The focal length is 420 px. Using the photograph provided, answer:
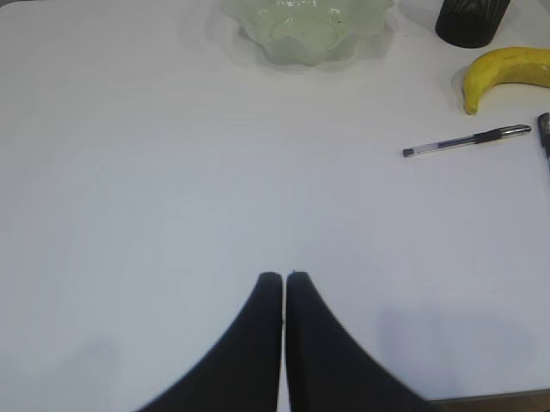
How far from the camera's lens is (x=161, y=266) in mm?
367

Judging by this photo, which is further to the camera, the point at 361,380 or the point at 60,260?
the point at 60,260

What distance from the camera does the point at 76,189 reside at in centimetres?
41.5

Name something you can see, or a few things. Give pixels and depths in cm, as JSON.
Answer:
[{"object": "plate", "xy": [302, 26], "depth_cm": 59.5}]

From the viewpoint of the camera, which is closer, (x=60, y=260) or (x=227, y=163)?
(x=60, y=260)

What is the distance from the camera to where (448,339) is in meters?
0.33

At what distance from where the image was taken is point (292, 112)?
49.0cm

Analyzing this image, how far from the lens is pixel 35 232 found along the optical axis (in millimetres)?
385

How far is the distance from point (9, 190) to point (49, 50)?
0.23m

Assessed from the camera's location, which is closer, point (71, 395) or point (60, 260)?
point (71, 395)

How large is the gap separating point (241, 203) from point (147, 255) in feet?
0.32

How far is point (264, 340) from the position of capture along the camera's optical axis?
0.08 metres

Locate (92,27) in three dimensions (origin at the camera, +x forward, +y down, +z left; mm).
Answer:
(582, -226, 250)

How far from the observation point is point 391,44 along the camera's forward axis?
1.892ft

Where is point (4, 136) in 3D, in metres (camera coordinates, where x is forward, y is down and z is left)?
(0.454, -0.059, 0.288)

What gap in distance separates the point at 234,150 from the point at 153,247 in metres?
0.14

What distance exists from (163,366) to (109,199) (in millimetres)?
171

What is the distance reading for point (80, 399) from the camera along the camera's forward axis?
0.30m
